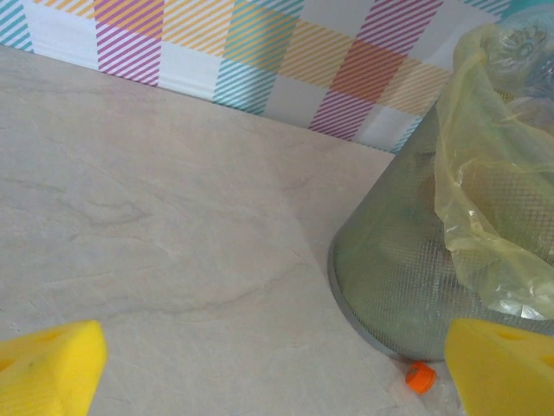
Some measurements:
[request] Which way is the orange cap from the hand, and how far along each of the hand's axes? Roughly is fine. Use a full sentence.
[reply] Measured from the fingertips in the gripper frame, the orange cap lies 16 cm to the right, 25 cm down and 18 cm forward.
